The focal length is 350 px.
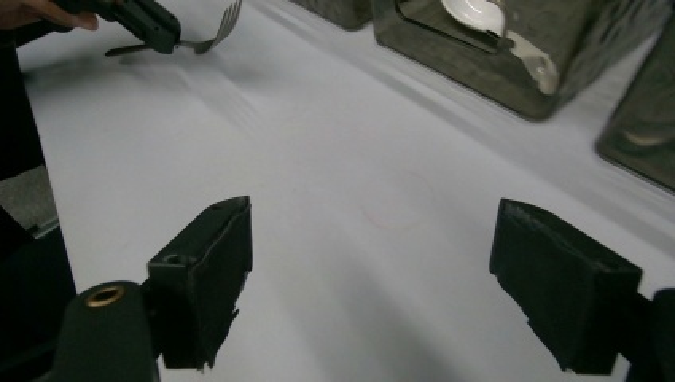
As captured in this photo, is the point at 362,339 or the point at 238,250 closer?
the point at 238,250

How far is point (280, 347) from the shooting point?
0.157 metres

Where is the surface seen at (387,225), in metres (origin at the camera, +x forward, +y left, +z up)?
(0.182, -0.026, -0.018)

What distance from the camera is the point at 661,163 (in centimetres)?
15.8

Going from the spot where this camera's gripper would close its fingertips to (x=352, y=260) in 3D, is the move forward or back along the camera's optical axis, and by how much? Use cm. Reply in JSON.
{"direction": "forward", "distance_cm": 6.2}

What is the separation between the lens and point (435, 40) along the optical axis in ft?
0.734

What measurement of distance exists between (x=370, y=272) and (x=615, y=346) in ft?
0.361

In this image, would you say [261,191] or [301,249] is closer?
[301,249]

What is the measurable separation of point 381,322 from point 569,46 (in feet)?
0.521

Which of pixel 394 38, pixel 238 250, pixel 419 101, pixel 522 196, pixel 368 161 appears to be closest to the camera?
pixel 238 250

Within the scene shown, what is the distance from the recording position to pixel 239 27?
34.1 cm

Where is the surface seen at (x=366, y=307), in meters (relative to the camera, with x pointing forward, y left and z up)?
(0.159, -0.014, -0.054)

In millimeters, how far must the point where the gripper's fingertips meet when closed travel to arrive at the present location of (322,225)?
80

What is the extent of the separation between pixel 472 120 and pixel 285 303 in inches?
5.99

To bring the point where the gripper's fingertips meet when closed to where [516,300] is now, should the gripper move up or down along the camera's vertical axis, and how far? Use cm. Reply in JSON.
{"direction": "down", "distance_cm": 2.1}

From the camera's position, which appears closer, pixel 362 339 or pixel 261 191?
pixel 362 339

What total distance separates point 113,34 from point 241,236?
0.423 meters

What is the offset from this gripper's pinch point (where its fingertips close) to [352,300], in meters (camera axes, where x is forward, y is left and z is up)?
(0.050, 0.002, -0.045)

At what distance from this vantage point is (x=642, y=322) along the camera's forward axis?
0.195 feet

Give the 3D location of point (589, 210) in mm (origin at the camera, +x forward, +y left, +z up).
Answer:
(164, -121, -10)

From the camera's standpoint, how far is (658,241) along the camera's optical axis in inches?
5.93

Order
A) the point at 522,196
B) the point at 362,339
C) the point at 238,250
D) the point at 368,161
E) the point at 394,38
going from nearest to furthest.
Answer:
the point at 238,250 < the point at 362,339 < the point at 522,196 < the point at 368,161 < the point at 394,38

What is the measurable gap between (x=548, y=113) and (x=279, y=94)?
0.181 meters

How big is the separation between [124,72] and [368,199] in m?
0.290

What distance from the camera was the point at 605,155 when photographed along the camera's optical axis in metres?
0.178

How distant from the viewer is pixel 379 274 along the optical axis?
0.167 meters

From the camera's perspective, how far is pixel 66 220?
23.3 centimetres
